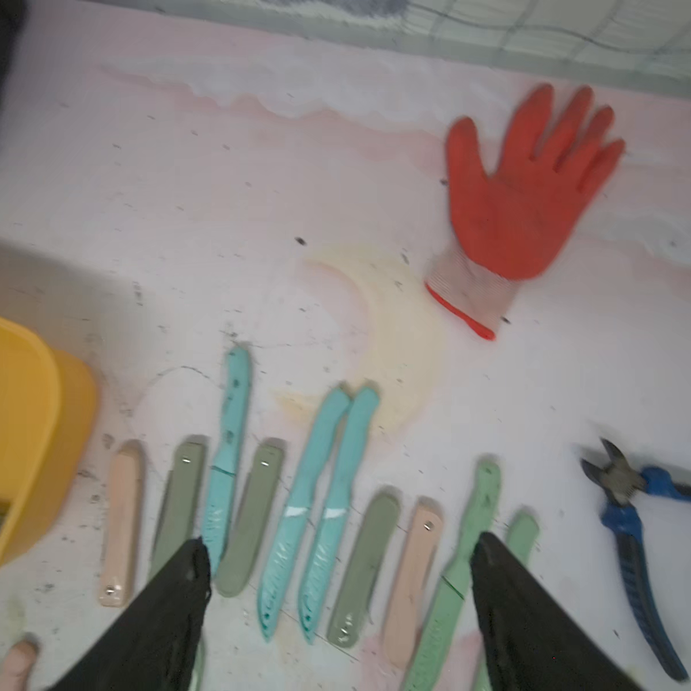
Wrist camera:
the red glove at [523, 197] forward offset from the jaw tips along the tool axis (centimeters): 27.6
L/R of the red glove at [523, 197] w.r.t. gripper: right
